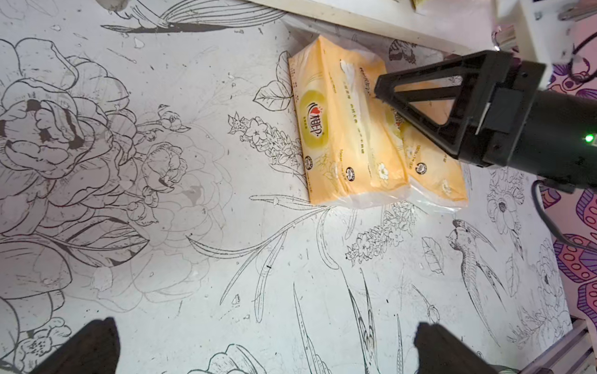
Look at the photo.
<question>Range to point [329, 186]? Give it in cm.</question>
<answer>roughly 25.7 cm</answer>
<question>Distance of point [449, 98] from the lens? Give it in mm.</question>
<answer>roughly 253 mm</answer>
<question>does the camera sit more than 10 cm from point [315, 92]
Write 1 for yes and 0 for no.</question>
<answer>1</answer>
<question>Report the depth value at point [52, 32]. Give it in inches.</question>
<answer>roughly 6.8 in</answer>
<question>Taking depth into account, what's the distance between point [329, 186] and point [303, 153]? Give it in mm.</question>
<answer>roughly 38 mm</answer>
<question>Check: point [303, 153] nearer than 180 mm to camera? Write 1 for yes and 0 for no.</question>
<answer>0</answer>
